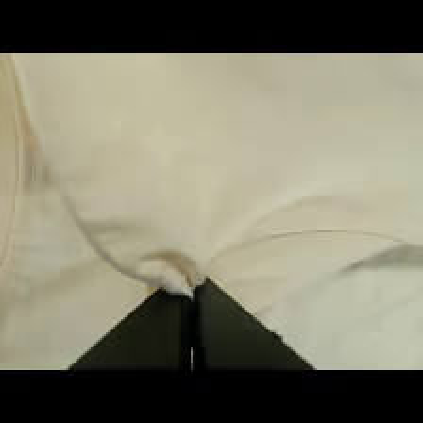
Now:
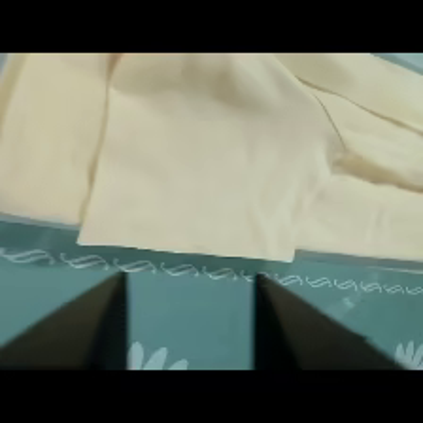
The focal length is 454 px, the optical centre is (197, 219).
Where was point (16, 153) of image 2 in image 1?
out of view
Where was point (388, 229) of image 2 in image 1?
out of view
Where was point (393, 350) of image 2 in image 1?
out of view
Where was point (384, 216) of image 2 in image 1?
out of view
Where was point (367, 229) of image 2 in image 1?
out of view
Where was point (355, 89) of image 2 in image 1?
out of view
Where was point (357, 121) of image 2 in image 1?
out of view
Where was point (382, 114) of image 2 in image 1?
out of view
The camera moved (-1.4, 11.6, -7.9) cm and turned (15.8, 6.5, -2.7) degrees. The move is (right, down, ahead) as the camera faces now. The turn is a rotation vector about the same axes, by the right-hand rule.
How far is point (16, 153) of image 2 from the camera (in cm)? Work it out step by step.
Same point in image 1: out of view, so can't triangulate
Estimated depth ≈ 26.3 cm
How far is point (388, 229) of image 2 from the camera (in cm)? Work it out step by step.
Same point in image 1: out of view, so can't triangulate
Estimated depth ≈ 43.7 cm
